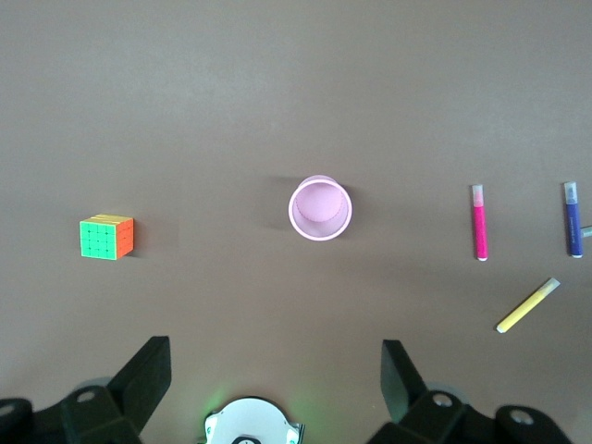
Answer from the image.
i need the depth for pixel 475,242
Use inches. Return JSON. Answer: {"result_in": 24.2}
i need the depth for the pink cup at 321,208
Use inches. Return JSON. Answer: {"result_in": 23.7}
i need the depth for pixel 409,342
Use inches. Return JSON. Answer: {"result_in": 26.1}
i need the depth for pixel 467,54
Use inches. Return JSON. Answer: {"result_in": 21.5}
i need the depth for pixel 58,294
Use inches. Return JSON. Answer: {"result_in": 26.5}
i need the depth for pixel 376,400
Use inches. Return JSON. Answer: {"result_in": 27.4}
